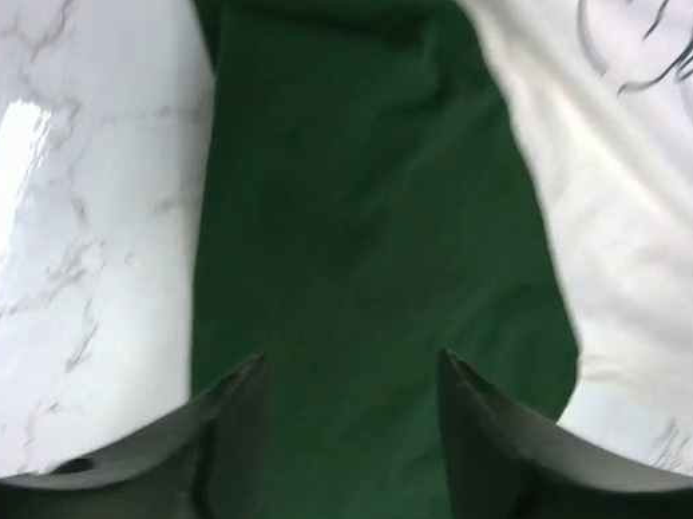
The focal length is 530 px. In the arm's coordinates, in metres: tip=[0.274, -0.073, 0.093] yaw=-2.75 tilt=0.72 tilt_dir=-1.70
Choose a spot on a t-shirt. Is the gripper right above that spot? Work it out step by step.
T-shirt: pixel (638, 83)
Spot straight below the gripper: (274, 295)
Error right in the image ≈ 0.200 m
Error up in the image ≈ 0.094 m
Image right, in the arm's axes = (cos(yaw), sin(yaw)) = (cos(-2.75), sin(-2.75)) = (-0.924, -0.382)
Image up, in the arm's axes = (-sin(yaw), cos(yaw)) = (0.382, -0.924)
Move = error right * image right + error up * image up = 0.200 * (-0.924, -0.382) + 0.094 * (0.382, -0.924) = (-0.149, -0.163) m
Goal = tip + move = (0.274, -0.073) + (-0.149, -0.163) = (0.125, -0.236) m
Length of the move = sqrt((-0.149)^2 + (-0.163)^2) = 0.221 m
Lined up (within 0.02 m)? 0.221 >= 0.02, so no
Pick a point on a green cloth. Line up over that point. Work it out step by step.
Green cloth: pixel (373, 237)
Spot straight below the gripper: (274, 295)
Error right in the image ≈ 0.047 m
Error up in the image ≈ 0.022 m
Image right, in the arm's axes = (cos(yaw), sin(yaw)) = (cos(-2.75), sin(-2.75)) = (-0.924, -0.382)
Image up, in the arm's axes = (-sin(yaw), cos(yaw)) = (0.382, -0.924)
Move = error right * image right + error up * image up = 0.047 * (-0.924, -0.382) + 0.022 * (0.382, -0.924) = (-0.035, -0.038) m
Goal = tip + move = (0.274, -0.073) + (-0.035, -0.038) = (0.239, -0.111) m
Length of the move = sqrt((-0.035)^2 + (-0.038)^2) = 0.052 m
Lined up before the move (within 0.02 m)? 0.052 >= 0.02, so no
